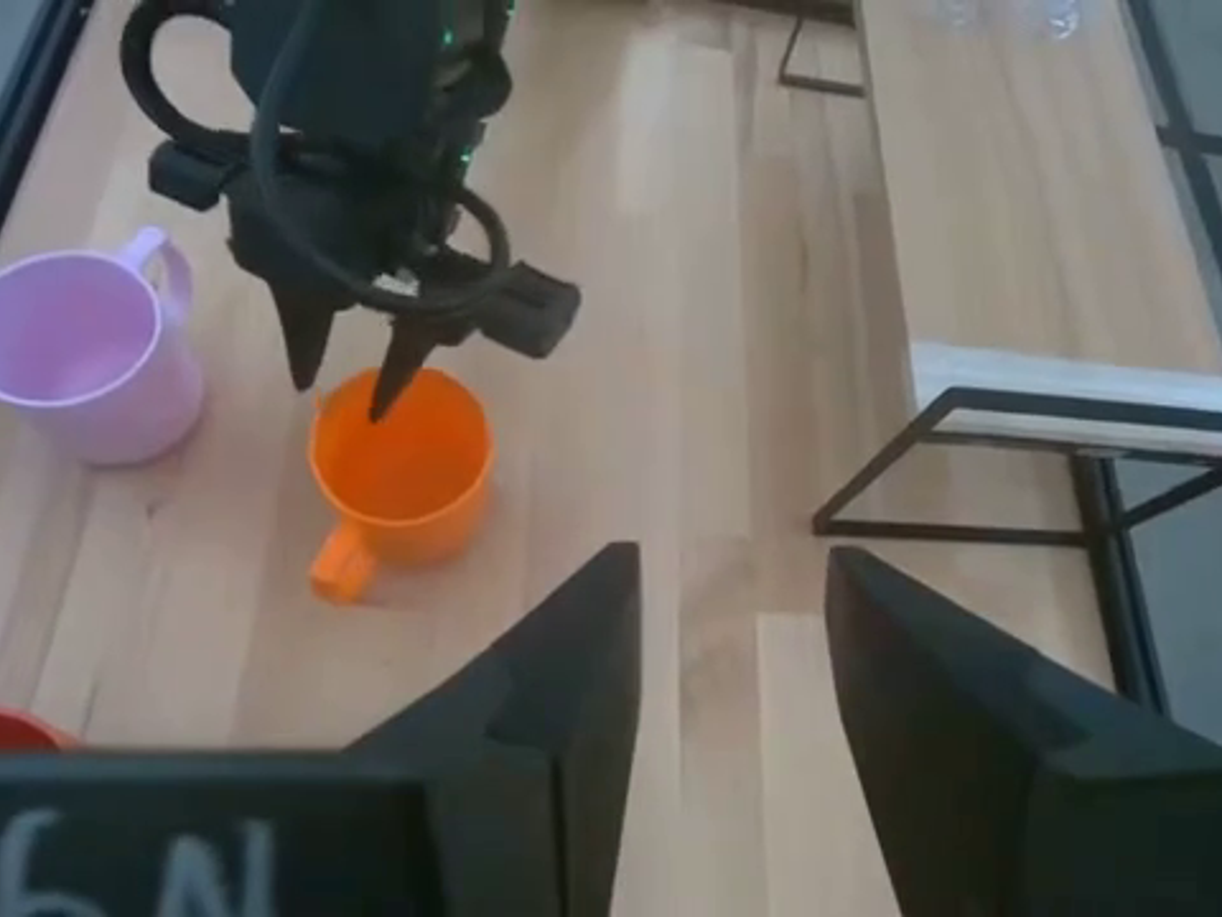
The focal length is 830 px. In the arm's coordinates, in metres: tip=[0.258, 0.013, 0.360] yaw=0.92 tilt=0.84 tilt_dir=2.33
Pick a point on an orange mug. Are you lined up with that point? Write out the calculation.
Orange mug: at (403, 467)
Going straight down, the gripper lands at: (565, 803)
Offset right in the picture ≈ -0.104 m
Offset up in the picture ≈ 0.178 m
Picture right, in the arm's axes = (cos(yaw), sin(yaw)) = (cos(0.92), sin(0.92)) = (0.606, 0.796)
Picture up, in the arm's axes = (-sin(yaw), cos(yaw)) = (-0.796, 0.606)
Move = offset right · picture right + offset up · picture up = -0.104 · (0.606, 0.796) + 0.178 · (-0.796, 0.606) = (-0.205, 0.025) m
Goal = tip + move = (0.258, 0.013) + (-0.205, 0.025) = (0.053, 0.038) m
Distance to move = √((-0.205)² + 0.025²) = 0.207 m
Lined up (within 0.02 m)? 0.207 ≥ 0.02, so no
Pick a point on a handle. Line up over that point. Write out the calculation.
Handle: at (148, 245)
Going straight down, the gripper lands at: (565, 803)
Offset right in the picture ≈ -0.234 m
Offset up in the picture ≈ 0.254 m
Picture right, in the arm's axes = (cos(yaw), sin(yaw)) = (cos(0.92), sin(0.92)) = (0.606, 0.796)
Picture up, in the arm's axes = (-sin(yaw), cos(yaw)) = (-0.796, 0.606)
Move = offset right · picture right + offset up · picture up = -0.234 · (0.606, 0.796) + 0.254 · (-0.796, 0.606) = (-0.344, -0.032) m
Goal = tip + move = (0.258, 0.013) + (-0.344, -0.032) = (-0.086, -0.019) m
Distance to move = √((-0.344)² + (-0.032)²) = 0.345 m
Already lined up (within 0.02 m)? 0.345 ≥ 0.02, so no
